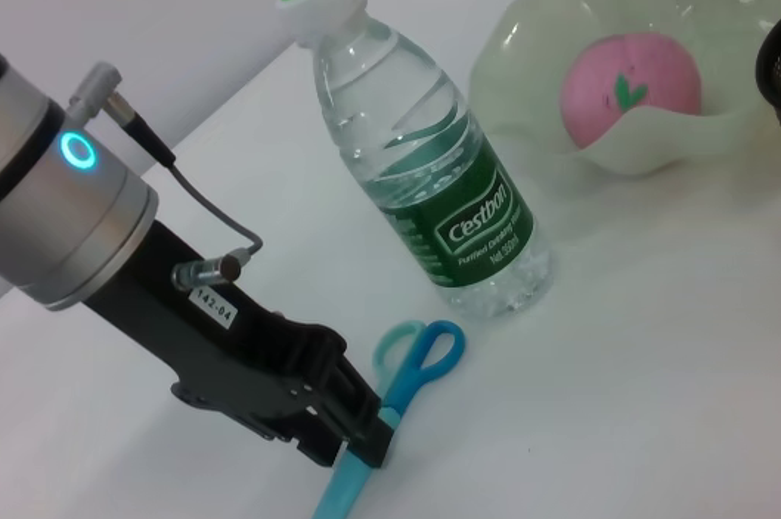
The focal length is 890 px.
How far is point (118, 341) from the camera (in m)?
0.619
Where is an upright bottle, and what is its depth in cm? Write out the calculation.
Location: (420, 159)
Edge pixels: (353, 176), (466, 109)
Size in the image = √((466 − 353)² + (176 − 109)²) = 131 px
Physical size ≈ 5.4 cm
Distance from the camera = focal length × physical size / size in the image = 890 × 5.4 / 131 = 36.7 cm
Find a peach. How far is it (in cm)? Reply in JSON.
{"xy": [632, 84], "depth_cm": 43.0}
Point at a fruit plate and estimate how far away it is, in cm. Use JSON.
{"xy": [530, 49], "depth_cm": 53.3}
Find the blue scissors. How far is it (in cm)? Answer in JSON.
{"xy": [384, 410], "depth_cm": 41.2}
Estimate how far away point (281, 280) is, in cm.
56.3
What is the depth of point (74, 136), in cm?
28.4
